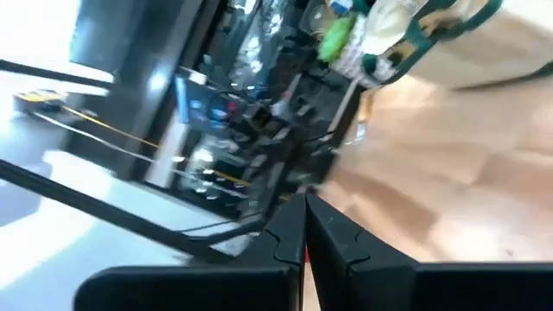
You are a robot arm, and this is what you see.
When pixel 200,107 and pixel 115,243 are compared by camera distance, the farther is pixel 115,243.
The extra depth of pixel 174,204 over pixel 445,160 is 11.8 feet.
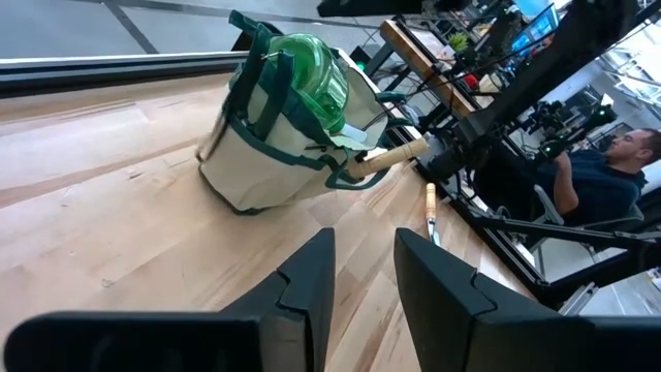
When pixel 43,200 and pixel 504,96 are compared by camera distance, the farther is pixel 504,96.
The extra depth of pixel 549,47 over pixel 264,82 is 0.9 feet.
